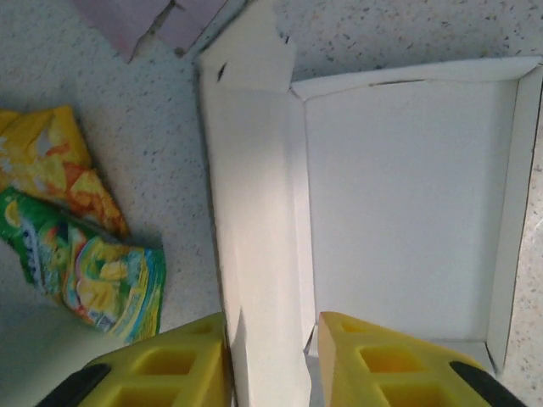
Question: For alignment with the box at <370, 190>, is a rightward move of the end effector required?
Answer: yes

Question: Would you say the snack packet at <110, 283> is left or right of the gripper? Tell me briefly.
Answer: The snack packet at <110, 283>? left.

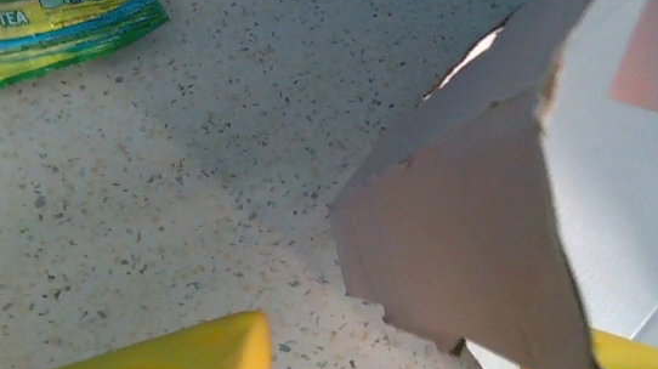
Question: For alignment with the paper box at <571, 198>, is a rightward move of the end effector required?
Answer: yes

